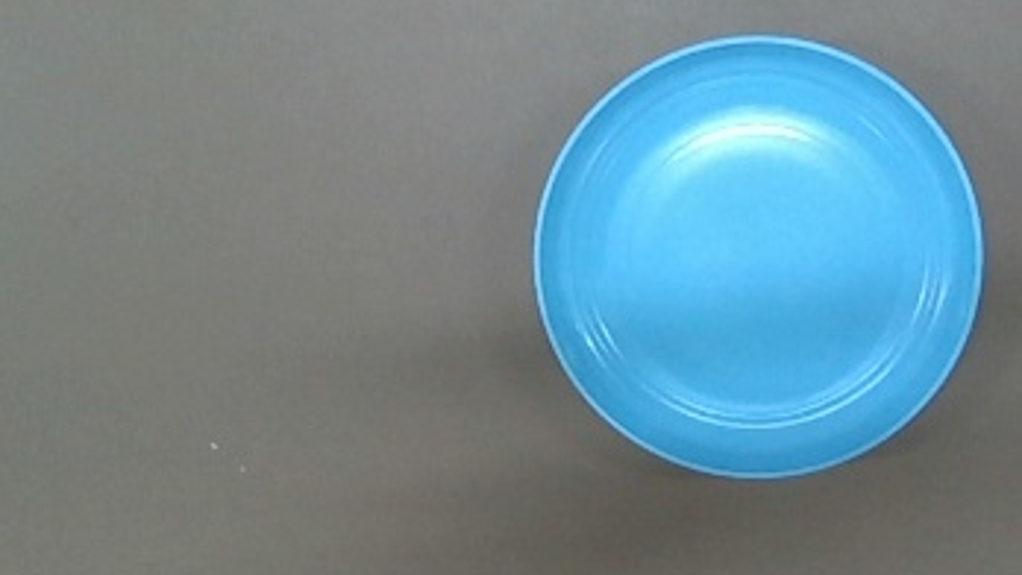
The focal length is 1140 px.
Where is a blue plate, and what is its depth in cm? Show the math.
Position in the image: (756, 221)
Endpoints: (535, 258), (982, 258)
Apparent size = 982 - 535 = 447 px
True size ≈ 19.8 cm
Depth = focal length · true size / apparent size = 1140 · 19.8 / 447 = 50.5 cm
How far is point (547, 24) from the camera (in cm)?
51.8
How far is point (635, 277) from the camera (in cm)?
52.5
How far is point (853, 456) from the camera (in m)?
0.520
